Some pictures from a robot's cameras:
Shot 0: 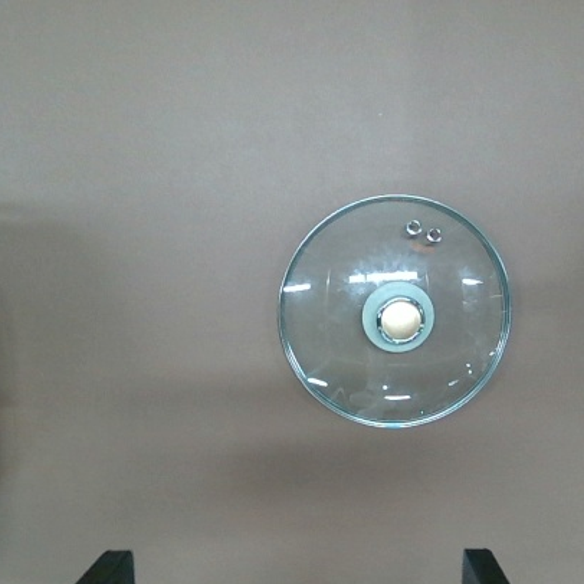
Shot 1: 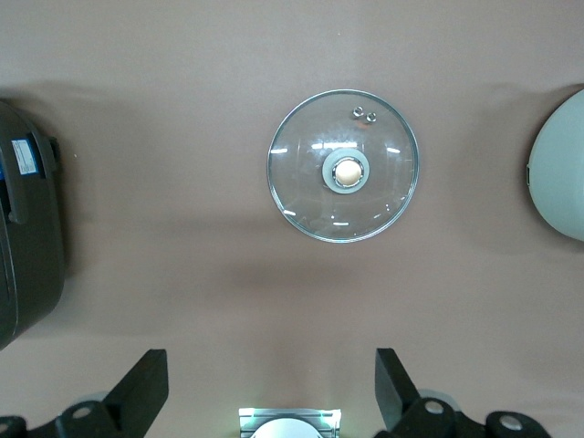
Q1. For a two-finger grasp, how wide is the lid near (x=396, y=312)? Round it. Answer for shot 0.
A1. 24 centimeters

